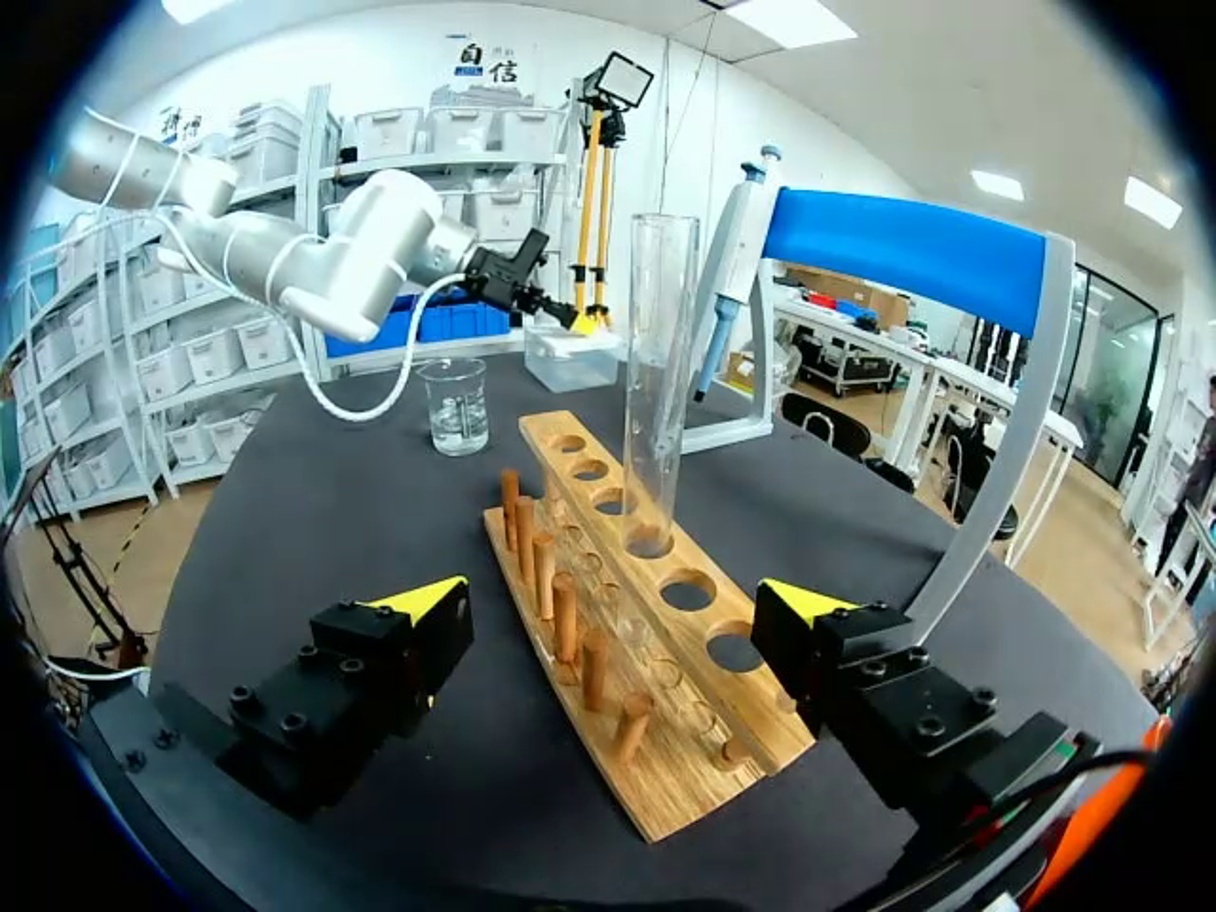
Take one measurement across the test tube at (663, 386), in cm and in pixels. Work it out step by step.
Physical size: about 1.9 cm
Edges: (628, 385), (687, 387)
Apparent size = sqrt((687 - 628)^2 + (387 - 385)^2) = 59 px
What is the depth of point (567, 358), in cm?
51.3
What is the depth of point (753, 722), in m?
0.092
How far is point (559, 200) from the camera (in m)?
1.772
